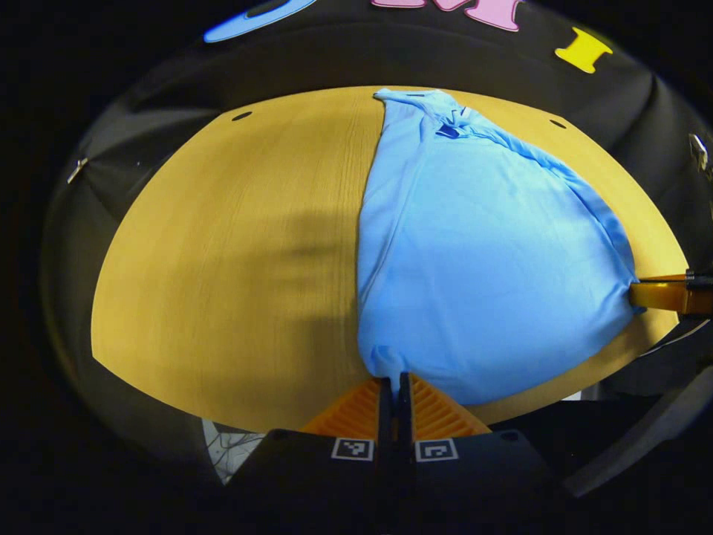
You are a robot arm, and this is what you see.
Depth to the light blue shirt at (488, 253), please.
About 6.9 in from the camera.
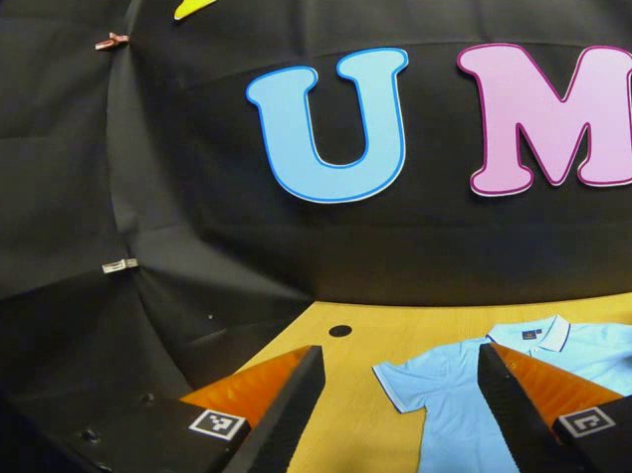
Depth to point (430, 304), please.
About 26.6 in from the camera.
